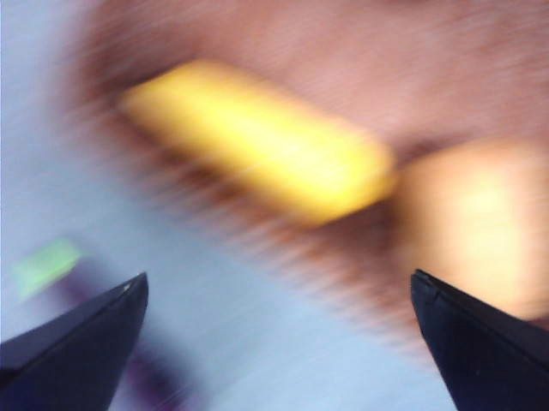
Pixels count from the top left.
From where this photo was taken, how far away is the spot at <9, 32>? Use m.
around 0.353 m

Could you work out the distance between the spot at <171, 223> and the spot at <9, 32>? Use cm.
around 23.6 cm

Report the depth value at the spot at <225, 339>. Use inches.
around 12.0 in

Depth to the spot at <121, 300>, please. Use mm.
around 103 mm

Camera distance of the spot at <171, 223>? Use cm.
around 32.0 cm

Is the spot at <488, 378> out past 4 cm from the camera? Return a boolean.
true

